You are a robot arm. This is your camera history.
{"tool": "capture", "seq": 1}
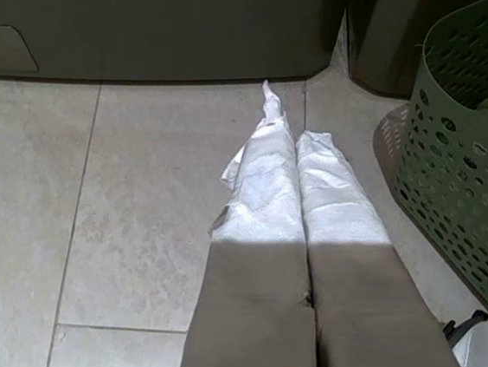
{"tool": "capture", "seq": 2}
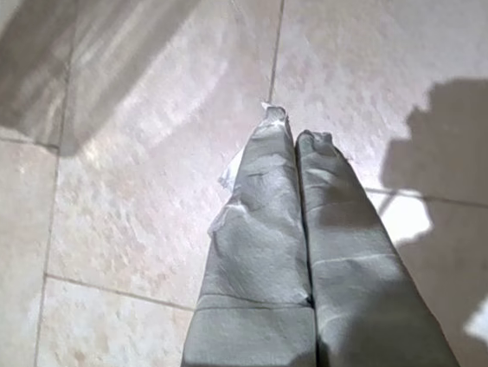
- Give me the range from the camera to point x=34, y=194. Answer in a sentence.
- The z-distance from the camera to point x=34, y=194 is 89.2 centimetres.
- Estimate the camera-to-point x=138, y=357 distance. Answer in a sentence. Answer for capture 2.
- Looking through the camera, point x=138, y=357 is about 82.9 centimetres away.
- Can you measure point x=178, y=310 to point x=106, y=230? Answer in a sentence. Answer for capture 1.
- From point x=178, y=310 to point x=106, y=230 it is 15.5 centimetres.
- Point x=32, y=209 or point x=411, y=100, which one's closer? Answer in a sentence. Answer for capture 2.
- Of point x=32, y=209 and point x=411, y=100, the one nearer the lens is point x=411, y=100.
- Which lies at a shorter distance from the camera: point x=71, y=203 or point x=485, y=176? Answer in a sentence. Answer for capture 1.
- Between point x=71, y=203 and point x=485, y=176, the one closer to the camera is point x=485, y=176.
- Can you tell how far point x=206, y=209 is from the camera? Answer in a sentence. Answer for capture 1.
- From the lens, point x=206, y=209 is about 83.2 centimetres away.
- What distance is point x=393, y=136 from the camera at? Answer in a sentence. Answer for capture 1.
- The depth of point x=393, y=136 is 86.9 centimetres.
